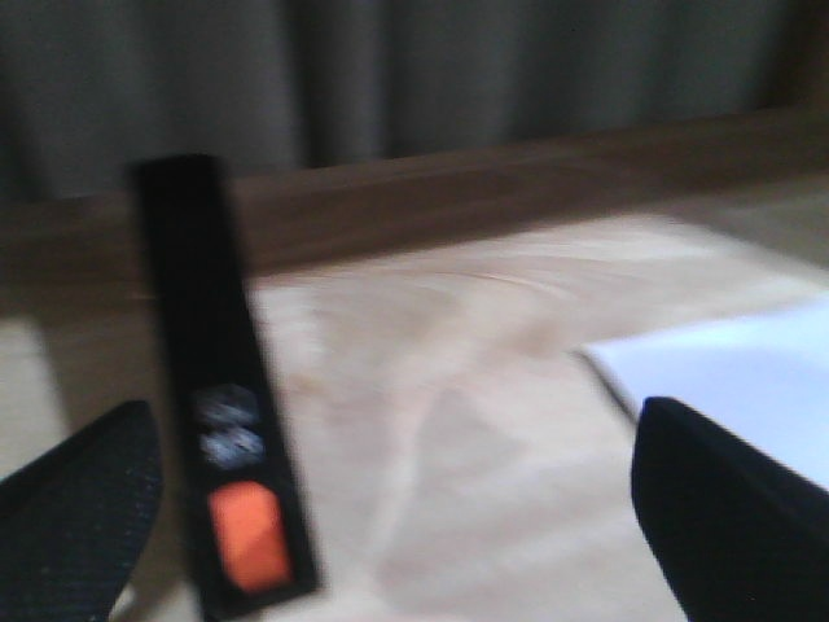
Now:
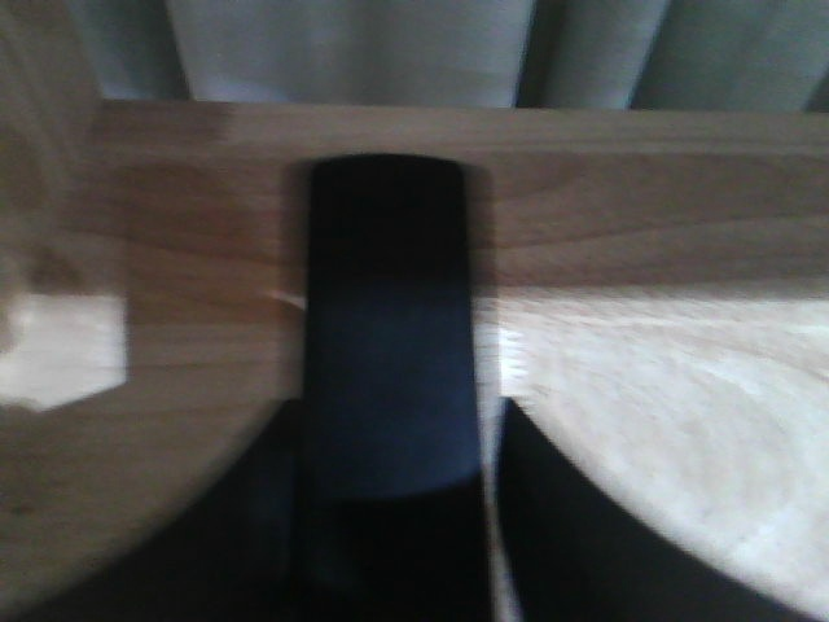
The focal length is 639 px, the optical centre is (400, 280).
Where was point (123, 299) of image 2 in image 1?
[33, 316]
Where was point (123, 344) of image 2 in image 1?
[37, 340]
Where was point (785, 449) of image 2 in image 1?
[460, 312]
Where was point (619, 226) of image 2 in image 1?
[357, 223]
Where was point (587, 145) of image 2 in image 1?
[333, 185]
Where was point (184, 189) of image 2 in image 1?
[60, 250]
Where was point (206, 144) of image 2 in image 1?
[70, 222]
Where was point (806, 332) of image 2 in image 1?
[468, 256]
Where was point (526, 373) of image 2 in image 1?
[309, 306]
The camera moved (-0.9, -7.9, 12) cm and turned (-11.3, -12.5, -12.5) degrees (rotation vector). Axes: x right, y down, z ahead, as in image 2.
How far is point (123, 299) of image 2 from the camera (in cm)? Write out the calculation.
Same point in image 1: (33, 316)
Lens distortion: small
Without the rotation = (33, 316) rotated by (11.3, 12.5, 12.5) degrees = (209, 132)
Disparity in y = 132 - 299 = -167 px
Pixels from centre = 132 - 280 = -148 px
Depth = (focal length × move down - pixels from centre × move ahead) / disparity = (639 × (-7.9) - (-148) × 12) / (-167) = (-5048.1 - (-1776)) / (-167) = -3272.1 / (-167) = 19.6 cm
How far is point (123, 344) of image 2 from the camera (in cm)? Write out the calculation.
Same point in image 1: (37, 340)
Lens distortion: small
Without the rotation = (37, 340) rotated by (11.3, 12.5, 12.5) degrees = (209, 155)
Disparity in y = 155 - 344 = -189 px
Pixels from centre = 155 - 280 = -125 px
Depth = (focal length × move down - pixels from centre × move ahead) / disparity = (639 × (-7.9) - (-125) × 12) / (-189) = (-5048.1 - (-1500)) / (-189) = -3548.1 / (-189) = 18.8 cm
